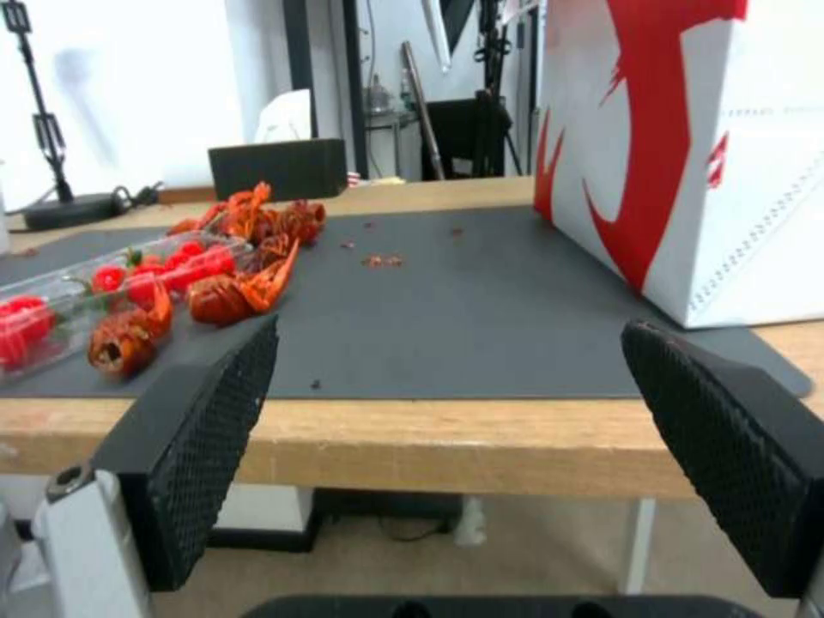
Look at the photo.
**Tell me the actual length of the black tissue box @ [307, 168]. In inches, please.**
9.5 in.

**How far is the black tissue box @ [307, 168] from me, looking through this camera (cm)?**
75.4 cm.

